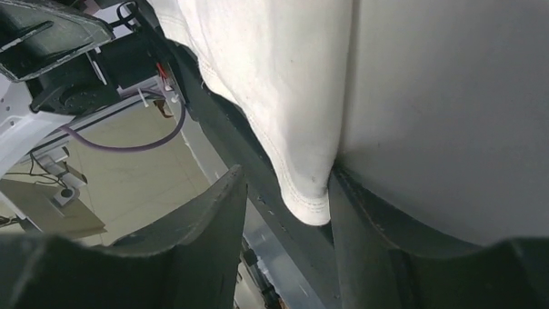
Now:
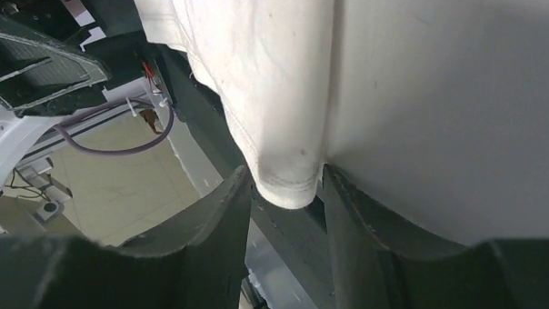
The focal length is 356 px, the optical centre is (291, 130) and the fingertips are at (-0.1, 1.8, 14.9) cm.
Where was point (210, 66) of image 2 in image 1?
[232, 82]
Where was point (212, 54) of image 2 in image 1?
[233, 72]
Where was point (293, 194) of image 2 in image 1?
[310, 210]
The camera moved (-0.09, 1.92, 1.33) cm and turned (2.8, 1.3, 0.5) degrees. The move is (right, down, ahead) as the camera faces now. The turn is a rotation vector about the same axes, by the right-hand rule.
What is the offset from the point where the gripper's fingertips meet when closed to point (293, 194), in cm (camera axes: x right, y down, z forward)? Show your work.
Same point in image 1: (310, 210)
Lens distortion: small
Corrected for the turn = (310, 210) rotated by (-2.8, -1.3, -0.5) degrees = (303, 228)
Disparity in y = 228 − 194 = 34 px
Pixels from centre = 228 − 130 = 98 px
Depth = (focal length × move down − pixels from centre × move ahead) / disparity = (356 × 1.92 − 98 × 1.33) / 34 = (683.52 − 130.34) / 34 = 553.18 / 34 = 16.3 cm
Right of the camera = (x − centre x) × depth / focal length = (293 − 291) × 16.3 / 356 = 0.1 cm
Down from the camera = (y − centre y) × depth / focal length = (194 − 130) × 16.3 / 356 = 2.9 cm
From the fingertips = (right, down, depth) − fingertips = (0.1, 2.9, 16.3) − (-0.1, 1.8, 14.9) = (0.2, 1.1, 1.4) cm
Between the fingers? no
